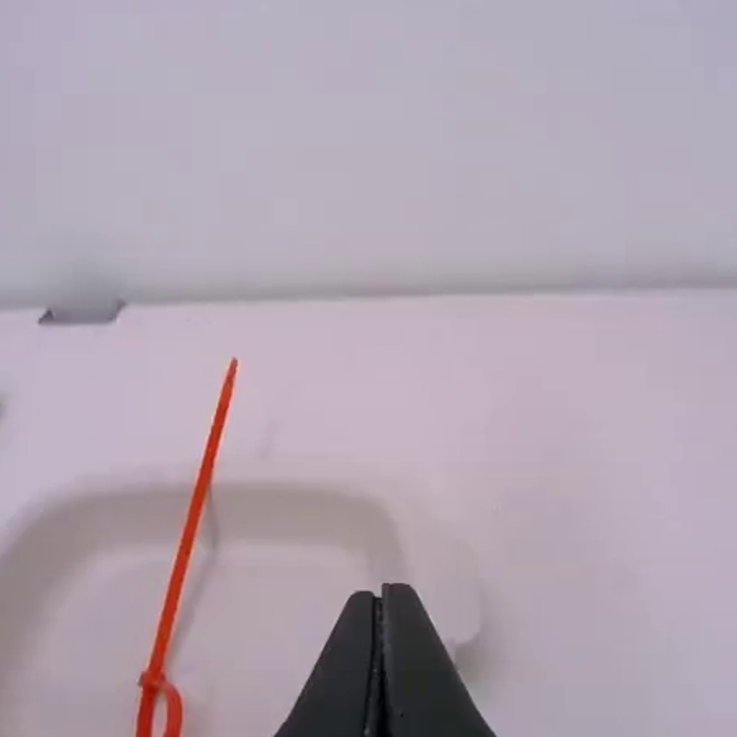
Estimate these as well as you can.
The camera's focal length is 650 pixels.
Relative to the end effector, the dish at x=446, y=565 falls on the right.
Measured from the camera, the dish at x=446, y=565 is 28 centimetres away.
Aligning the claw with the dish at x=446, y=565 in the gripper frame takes 3 centimetres right and 12 centimetres down.
